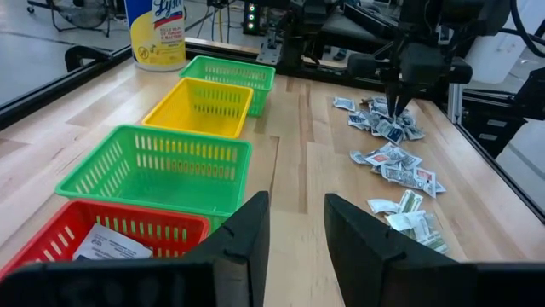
how far in front of the tool tip is the yellow bin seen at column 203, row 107, along the approach
Options: 8.5 inches | 14.1 inches | 23.1 inches | 5.2 inches
14.1 inches
If you want to line up with the yellow bin, is it a left or a right move?
Options: left | right
left
